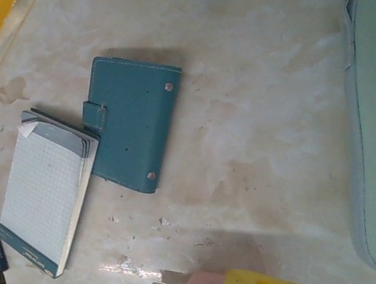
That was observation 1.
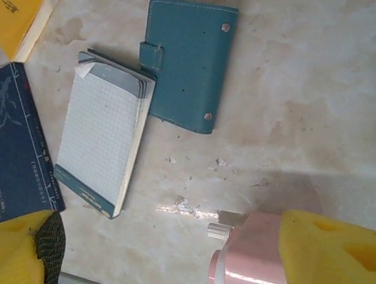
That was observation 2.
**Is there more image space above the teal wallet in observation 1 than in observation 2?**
Yes

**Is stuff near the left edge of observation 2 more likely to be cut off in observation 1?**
Yes

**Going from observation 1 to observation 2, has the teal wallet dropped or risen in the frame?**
Risen

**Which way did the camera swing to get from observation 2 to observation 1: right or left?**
Right

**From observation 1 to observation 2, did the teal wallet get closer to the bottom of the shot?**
No

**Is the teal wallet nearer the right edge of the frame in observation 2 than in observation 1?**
Yes

